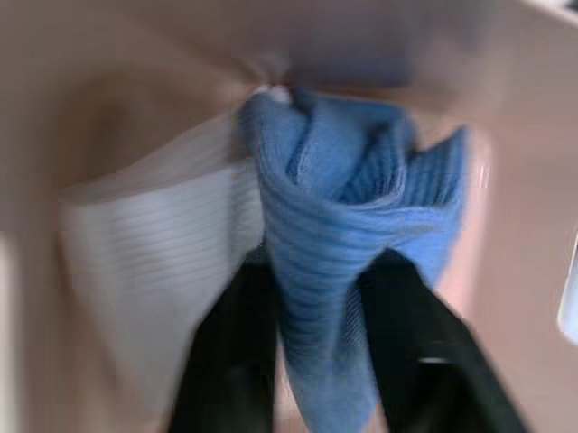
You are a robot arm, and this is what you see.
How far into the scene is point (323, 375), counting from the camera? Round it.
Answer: 0.09 metres
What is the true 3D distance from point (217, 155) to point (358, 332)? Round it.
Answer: 0.06 metres
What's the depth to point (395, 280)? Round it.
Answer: 0.07 metres
